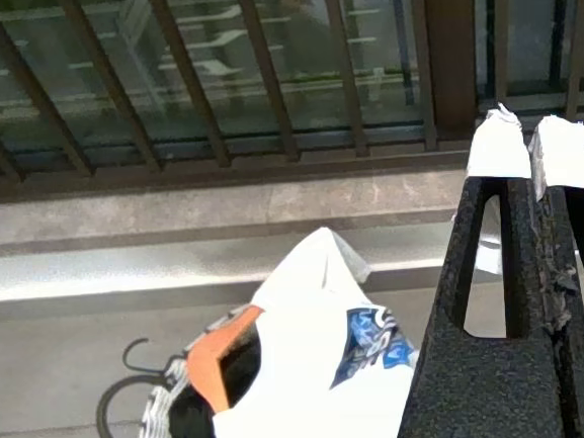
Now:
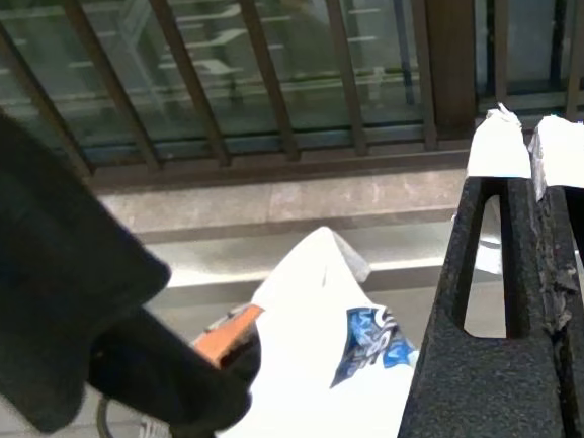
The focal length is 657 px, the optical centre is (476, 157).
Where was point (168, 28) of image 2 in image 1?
[168, 29]
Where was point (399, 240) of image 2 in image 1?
[399, 240]
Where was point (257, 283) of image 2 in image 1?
[257, 284]
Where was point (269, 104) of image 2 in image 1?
[269, 105]
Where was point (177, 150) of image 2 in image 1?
[177, 150]
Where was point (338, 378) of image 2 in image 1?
[338, 379]
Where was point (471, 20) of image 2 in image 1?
[470, 21]
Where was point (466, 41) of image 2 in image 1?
[465, 42]
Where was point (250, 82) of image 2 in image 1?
[250, 83]
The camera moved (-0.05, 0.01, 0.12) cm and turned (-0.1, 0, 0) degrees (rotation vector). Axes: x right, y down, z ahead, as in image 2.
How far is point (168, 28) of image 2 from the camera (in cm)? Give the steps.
Same point in image 1: (168, 29)
Lens distortion: small
Corrected for the turn = (168, 29) rotated by (0.1, 0, 0) degrees = (168, 28)
Shift in x = 168 - 168 = 0 px, too small to triangulate
Depth ≈ 103.9 cm
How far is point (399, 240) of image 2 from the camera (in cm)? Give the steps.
Same point in image 1: (399, 240)
Lens distortion: small
Corrected for the turn = (399, 240) rotated by (0.1, 0, 0) degrees = (399, 239)
Shift in y = 239 - 240 = -1 px, too small to triangulate
Depth ≈ 134.8 cm
